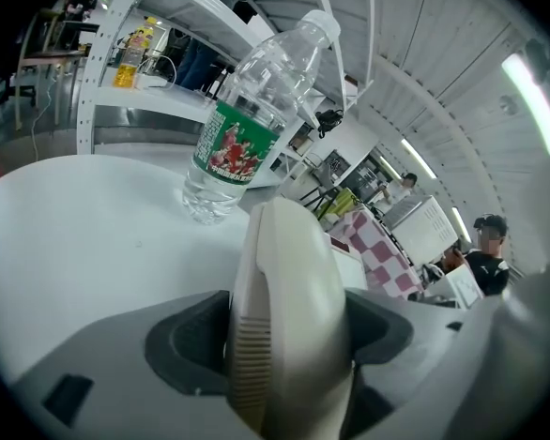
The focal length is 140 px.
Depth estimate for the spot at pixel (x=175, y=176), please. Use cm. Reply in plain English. Seen from the camera, the spot at pixel (x=175, y=176) lies at a depth of 17.2 centimetres.
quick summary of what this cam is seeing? A gripper holds a rounded off-white object with ridges near a clear bottle on a white table, with shelves and people in the room behind.
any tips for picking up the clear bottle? Grip it gently around the body, since thin plastic can crumple if squeezed hard.
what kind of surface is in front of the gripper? a smooth white tabletop
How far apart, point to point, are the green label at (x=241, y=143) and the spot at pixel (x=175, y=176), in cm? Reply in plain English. Between the green label at (x=241, y=143) and the spot at pixel (x=175, y=176), the distance is 13.5 centimetres.
